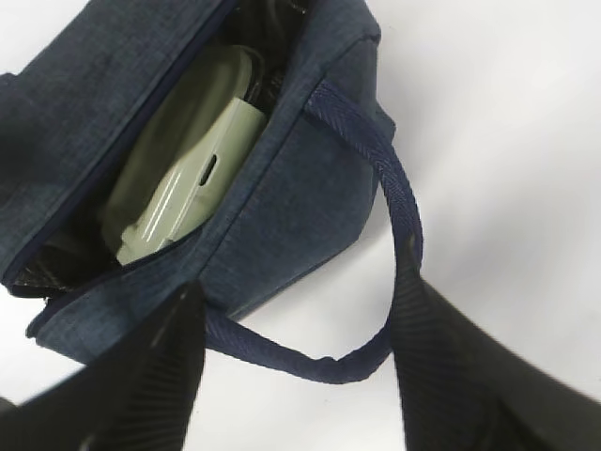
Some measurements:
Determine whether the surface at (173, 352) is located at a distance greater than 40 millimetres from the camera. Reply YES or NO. YES
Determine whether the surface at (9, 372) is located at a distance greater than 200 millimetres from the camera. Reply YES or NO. YES
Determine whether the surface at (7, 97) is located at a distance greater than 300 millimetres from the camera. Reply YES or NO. NO
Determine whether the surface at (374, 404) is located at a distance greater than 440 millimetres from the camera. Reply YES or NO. NO
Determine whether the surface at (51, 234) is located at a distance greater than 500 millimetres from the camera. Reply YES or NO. NO
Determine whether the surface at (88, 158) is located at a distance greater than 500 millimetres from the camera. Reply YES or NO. NO
